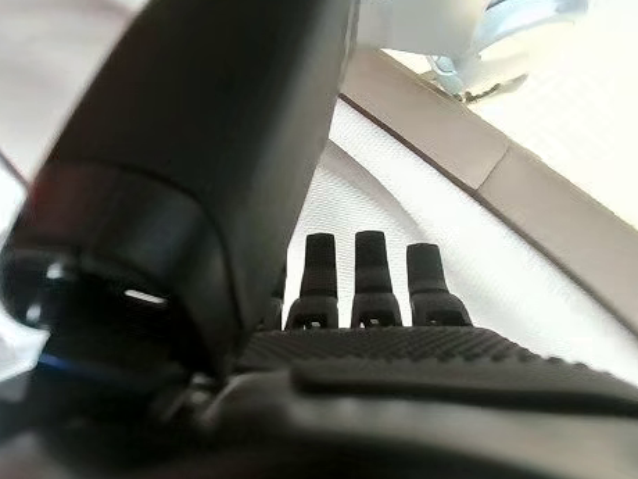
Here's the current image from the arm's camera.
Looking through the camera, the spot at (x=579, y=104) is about 55.5 cm away.
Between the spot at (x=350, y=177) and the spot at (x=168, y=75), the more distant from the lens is the spot at (x=350, y=177).
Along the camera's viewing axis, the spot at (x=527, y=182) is 40.6 cm out.
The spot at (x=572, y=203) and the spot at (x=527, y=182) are 4.5 cm apart.
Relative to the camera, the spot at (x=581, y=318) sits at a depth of 39.3 cm.
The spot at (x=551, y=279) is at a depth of 39.5 cm.
